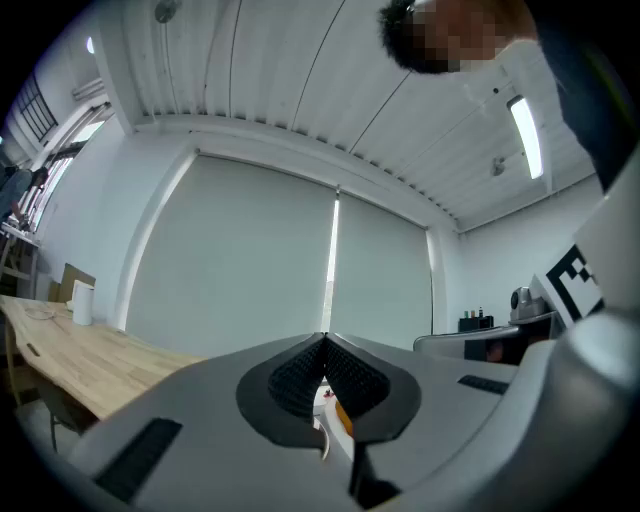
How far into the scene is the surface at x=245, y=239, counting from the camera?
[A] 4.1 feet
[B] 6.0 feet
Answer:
A
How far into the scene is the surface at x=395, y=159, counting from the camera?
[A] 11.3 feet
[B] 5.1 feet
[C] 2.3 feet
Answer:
B
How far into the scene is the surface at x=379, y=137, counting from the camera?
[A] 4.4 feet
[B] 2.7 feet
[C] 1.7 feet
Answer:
A
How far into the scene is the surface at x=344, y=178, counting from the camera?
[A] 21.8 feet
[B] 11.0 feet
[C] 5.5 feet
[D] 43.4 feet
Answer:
C
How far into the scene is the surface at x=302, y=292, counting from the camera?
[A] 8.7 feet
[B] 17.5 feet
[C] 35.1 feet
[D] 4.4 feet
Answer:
D
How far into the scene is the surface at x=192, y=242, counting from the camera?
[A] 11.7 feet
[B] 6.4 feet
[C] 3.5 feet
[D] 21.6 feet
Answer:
C
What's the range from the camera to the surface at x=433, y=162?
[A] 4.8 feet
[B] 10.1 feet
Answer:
A
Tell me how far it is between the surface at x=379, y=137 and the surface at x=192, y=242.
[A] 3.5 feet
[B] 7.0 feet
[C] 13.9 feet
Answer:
B
